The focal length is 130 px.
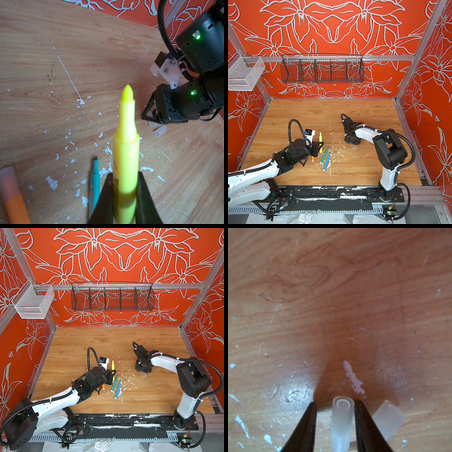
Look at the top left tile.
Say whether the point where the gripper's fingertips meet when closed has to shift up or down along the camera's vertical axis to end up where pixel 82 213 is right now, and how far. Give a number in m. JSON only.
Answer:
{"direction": "down", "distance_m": 0.085}

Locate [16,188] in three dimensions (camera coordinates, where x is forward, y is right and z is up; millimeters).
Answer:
(166, -115, -87)

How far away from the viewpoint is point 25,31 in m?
0.294

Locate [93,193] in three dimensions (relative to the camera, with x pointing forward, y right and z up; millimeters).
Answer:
(191, -26, -112)

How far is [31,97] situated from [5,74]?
57 mm

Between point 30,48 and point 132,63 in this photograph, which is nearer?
point 30,48

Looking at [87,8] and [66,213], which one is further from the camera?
[87,8]

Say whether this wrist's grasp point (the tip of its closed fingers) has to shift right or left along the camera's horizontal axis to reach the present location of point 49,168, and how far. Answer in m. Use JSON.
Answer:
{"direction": "left", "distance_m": 0.098}

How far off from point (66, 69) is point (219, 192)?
0.465 metres

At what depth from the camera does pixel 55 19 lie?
0.357m

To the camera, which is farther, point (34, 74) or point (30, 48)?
point (30, 48)

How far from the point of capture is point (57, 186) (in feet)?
0.614

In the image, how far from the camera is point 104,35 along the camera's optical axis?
42.0 centimetres

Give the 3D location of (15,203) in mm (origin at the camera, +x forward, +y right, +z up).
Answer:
(157, -111, -98)

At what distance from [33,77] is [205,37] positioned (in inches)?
11.20

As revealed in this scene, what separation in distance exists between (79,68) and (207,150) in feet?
1.372

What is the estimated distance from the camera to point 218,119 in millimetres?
474

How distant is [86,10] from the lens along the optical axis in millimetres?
449

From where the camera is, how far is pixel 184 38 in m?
0.154

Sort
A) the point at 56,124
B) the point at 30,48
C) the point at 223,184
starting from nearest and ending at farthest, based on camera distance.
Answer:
the point at 56,124 → the point at 30,48 → the point at 223,184

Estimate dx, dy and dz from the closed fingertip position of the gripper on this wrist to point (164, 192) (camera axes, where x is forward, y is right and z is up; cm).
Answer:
(14.8, 9.7, -10.0)

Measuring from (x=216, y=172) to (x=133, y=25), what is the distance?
1.967ft

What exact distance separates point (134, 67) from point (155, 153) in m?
0.257

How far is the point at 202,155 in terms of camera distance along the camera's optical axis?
1.103ft

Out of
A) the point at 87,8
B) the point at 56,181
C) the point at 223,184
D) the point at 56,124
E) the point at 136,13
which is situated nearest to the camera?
the point at 56,181

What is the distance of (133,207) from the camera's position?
0.067 metres

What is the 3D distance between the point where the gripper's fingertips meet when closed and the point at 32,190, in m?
0.144
